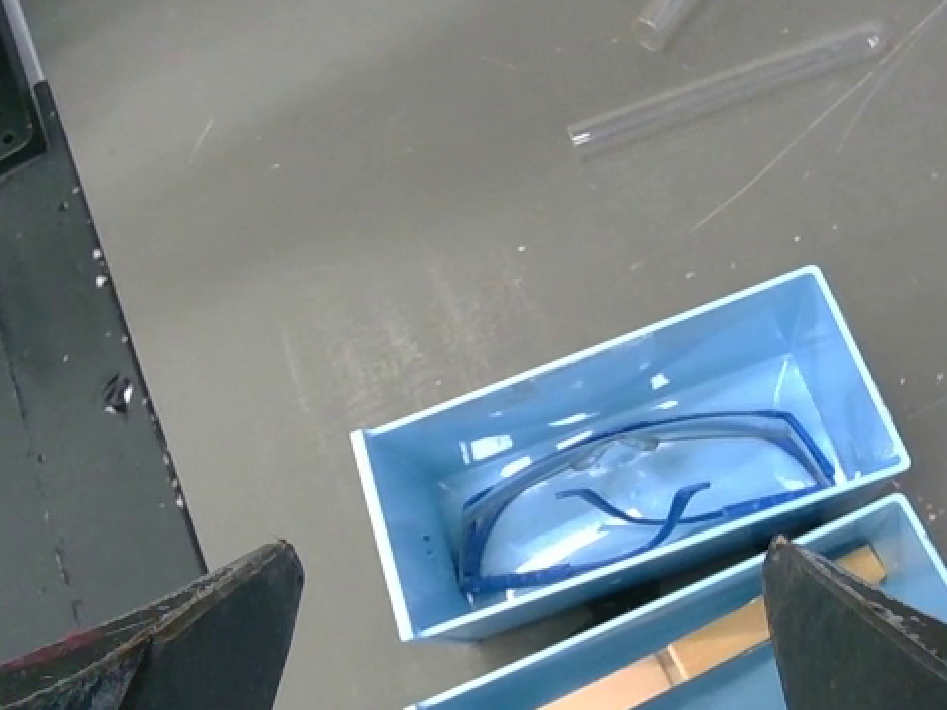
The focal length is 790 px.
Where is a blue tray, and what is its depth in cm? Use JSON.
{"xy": [771, 347], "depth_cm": 30.8}
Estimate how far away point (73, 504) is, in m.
0.368
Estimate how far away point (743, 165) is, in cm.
35.3
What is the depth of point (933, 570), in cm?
23.1
